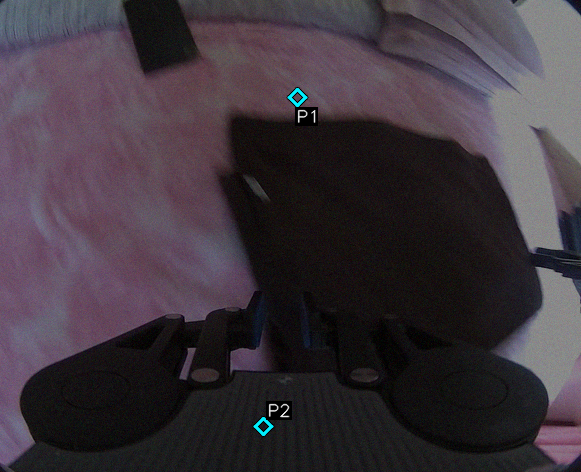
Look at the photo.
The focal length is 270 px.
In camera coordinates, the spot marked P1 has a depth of 28.4 cm.
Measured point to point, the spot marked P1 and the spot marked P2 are 31.2 cm apart.
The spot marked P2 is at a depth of 4.5 cm.
